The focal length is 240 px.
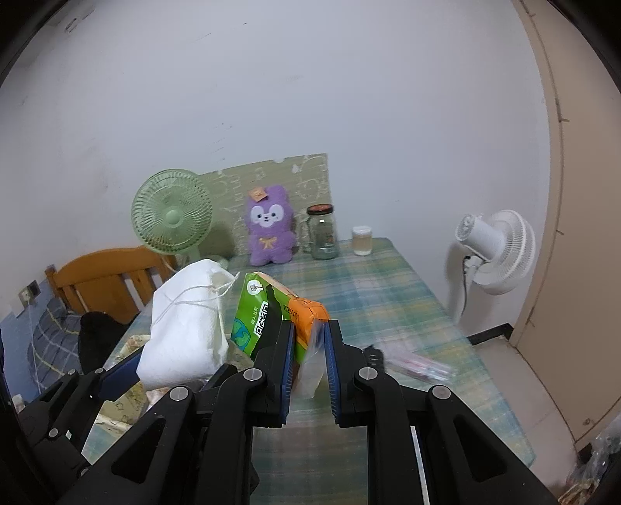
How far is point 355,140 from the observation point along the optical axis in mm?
619

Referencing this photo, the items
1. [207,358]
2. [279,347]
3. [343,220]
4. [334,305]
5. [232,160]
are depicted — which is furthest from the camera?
[343,220]

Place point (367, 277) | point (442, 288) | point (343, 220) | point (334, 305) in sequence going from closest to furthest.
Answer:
1. point (334, 305)
2. point (367, 277)
3. point (343, 220)
4. point (442, 288)

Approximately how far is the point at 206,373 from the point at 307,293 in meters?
0.41

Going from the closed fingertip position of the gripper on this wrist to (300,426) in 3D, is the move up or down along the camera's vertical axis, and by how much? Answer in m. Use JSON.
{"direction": "down", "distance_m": 0.161}

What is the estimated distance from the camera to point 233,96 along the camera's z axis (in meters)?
0.54

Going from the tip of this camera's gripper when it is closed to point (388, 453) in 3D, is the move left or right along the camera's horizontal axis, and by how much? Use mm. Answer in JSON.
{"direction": "right", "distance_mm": 19}

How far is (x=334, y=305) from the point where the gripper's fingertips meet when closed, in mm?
345

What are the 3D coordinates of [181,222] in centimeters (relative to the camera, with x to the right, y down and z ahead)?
(-29.9, -10.6, 50.3)

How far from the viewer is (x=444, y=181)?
676mm

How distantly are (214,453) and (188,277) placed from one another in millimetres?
135

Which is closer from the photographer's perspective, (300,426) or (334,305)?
(300,426)

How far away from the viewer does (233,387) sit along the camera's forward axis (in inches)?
2.78

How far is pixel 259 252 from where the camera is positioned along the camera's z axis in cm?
64.7

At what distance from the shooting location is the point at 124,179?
60.9 cm

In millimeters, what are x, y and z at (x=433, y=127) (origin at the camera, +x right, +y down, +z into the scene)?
(398, -449, 593)

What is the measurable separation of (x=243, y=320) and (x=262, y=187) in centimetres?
59.2

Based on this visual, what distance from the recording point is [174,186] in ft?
1.54

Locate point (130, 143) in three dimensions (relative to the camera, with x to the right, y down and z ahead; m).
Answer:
(-0.597, -0.416, 0.558)

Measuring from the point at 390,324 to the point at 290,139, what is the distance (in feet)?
1.80

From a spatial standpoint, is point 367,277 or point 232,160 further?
point 232,160

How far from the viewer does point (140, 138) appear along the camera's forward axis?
0.56m

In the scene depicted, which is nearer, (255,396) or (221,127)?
(255,396)

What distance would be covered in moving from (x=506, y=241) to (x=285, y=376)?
0.79 metres

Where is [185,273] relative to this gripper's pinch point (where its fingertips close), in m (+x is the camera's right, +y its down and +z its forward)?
(-0.093, -0.032, 0.032)

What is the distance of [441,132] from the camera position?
0.60 metres
